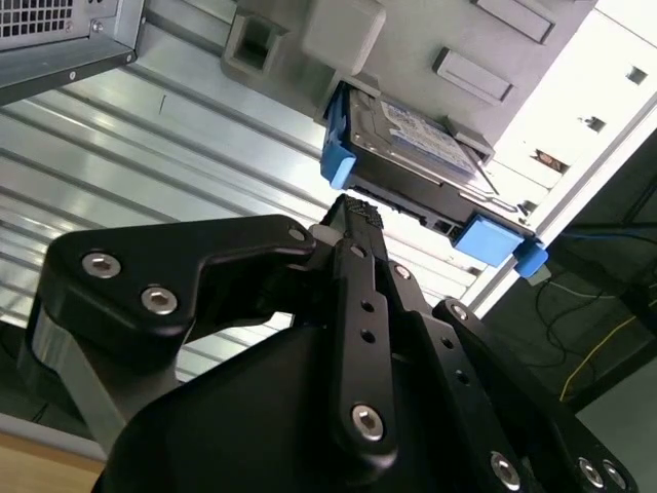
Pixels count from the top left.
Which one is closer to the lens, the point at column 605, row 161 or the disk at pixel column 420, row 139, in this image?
disk at pixel column 420, row 139

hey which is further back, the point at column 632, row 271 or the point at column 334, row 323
point at column 632, row 271

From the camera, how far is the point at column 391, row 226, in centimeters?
37.7

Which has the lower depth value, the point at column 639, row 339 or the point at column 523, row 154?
point at column 523, row 154

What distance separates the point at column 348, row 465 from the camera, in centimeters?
5.9

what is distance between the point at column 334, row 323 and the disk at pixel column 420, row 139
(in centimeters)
17.3

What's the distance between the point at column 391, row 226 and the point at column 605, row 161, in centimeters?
18.4

